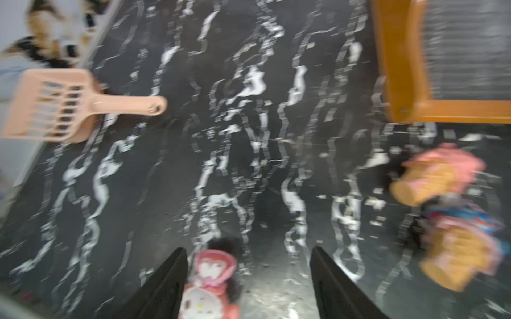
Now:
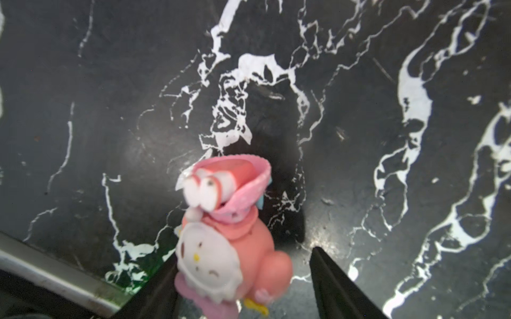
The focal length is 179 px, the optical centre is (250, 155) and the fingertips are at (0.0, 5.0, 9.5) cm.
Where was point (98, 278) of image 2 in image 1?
out of view
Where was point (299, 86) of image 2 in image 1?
[239, 204]
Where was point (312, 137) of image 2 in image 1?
[251, 229]
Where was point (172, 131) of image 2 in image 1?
[180, 237]
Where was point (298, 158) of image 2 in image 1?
[243, 242]
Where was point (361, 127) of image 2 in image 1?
[272, 219]
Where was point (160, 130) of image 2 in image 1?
[173, 238]
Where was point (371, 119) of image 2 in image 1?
[275, 214]
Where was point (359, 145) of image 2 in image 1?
[274, 229]
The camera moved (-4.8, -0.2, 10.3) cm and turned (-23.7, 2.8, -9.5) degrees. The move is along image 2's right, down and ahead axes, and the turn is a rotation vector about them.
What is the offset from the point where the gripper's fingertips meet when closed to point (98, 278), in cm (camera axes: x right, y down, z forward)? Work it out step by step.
In image 1: out of view, so can't triangulate
Depth by eye ≈ 11.3 cm
Right of the camera ≈ -9.6 cm
Down from the camera ≈ 7.3 cm
From the fingertips = (right, down, depth) − fingertips = (-9.6, 7.3, 11.3) − (0.0, 5.0, 9.5) = (-9.6, 2.3, 1.8) cm
Between the fingers? no
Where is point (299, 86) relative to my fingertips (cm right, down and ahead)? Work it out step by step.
In image 1: (239, 204)
Lens distortion: small
With the camera's turn undone = (239, 204) rotated by (23.7, -2.8, 9.5) degrees = (229, 126)
Shift in x = 229 − 299 = -70 px
Pixels from centre = 229 − 250 = -21 px
Depth = (focal length × move right − pixels from centre × move ahead) ÷ shift = (179 × (-4.8) − (-21) × 10.3) ÷ (-70) = (-859.2 − (-216.3)) ÷ (-70) = -642.9 ÷ (-70) = 9.2 cm
Right of the camera ≈ 2.6 cm
Down from the camera ≈ -3.3 cm
From the fingertips = (right, down, depth) − fingertips = (2.6, -3.3, 9.2) − (0.0, 5.0, 9.5) = (2.6, -8.3, -0.3) cm
Between the fingers? no
